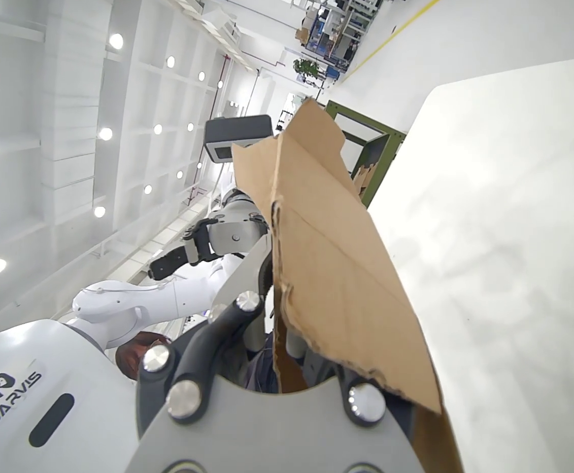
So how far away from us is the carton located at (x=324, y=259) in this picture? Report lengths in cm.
about 7.8 cm
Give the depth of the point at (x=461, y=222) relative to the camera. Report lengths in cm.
about 33.5 cm
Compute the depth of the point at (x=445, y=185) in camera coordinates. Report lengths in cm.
about 39.0 cm
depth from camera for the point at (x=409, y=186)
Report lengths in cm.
about 49.1 cm
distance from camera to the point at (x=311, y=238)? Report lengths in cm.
about 8.1 cm
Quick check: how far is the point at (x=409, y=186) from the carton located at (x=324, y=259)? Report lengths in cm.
about 49.0 cm
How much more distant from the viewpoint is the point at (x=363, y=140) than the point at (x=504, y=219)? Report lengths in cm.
about 97.0 cm
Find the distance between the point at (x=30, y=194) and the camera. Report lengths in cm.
about 362.4 cm
